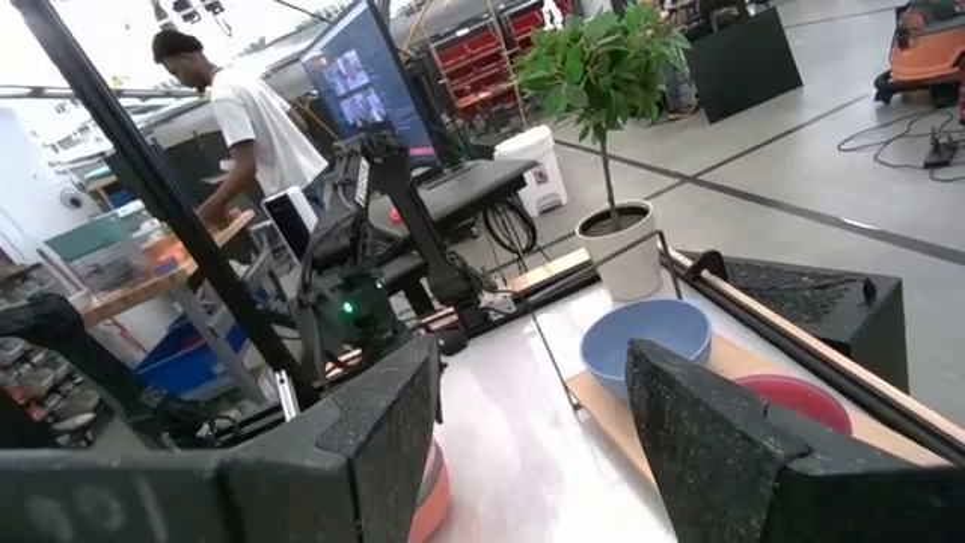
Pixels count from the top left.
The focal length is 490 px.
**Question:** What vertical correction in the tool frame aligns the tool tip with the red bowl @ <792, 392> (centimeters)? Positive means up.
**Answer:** -20.2

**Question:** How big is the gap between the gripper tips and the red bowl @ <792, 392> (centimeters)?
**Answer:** 43.6

